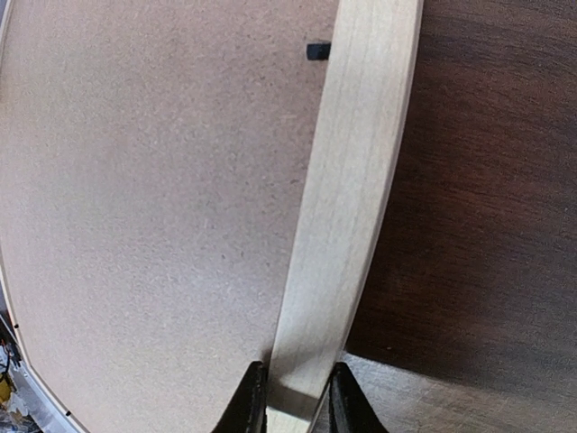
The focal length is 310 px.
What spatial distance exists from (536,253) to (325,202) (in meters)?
0.068

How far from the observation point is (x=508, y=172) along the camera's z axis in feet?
0.237

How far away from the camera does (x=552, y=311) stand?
0.071 meters

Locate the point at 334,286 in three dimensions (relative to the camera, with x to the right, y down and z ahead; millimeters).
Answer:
(10, 17, 72)

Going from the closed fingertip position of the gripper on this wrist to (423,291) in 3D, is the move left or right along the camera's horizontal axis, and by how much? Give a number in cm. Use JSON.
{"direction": "right", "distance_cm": 3.9}

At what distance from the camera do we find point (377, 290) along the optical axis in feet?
0.307

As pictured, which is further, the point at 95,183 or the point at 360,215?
the point at 95,183

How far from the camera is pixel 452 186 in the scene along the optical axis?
0.080m

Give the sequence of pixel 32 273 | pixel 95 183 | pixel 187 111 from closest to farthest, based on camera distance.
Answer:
1. pixel 187 111
2. pixel 95 183
3. pixel 32 273

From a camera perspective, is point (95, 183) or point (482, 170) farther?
point (95, 183)

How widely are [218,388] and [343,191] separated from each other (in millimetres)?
95

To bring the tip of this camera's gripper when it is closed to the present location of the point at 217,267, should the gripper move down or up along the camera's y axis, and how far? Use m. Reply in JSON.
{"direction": "up", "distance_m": 0.038}

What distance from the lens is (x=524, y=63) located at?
0.064 metres

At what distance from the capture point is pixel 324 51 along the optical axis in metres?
0.069

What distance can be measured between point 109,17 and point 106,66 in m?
0.024

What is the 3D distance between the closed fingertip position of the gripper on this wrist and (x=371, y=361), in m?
0.027

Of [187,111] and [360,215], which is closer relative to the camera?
[360,215]

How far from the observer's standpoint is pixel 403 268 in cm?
8.9

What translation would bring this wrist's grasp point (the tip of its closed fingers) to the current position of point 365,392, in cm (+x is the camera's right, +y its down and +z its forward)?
(2.6, 1.3, 0.9)

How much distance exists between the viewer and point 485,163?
0.245 ft

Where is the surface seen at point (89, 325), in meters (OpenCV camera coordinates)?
(-0.117, 0.063, 0.141)

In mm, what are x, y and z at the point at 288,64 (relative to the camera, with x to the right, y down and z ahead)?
(-1, -39, 74)

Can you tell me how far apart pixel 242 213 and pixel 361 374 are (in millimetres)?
73

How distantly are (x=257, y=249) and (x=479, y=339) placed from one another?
79mm

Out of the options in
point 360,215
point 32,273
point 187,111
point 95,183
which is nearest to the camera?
point 360,215

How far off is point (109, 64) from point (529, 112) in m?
0.149

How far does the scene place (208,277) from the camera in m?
0.096
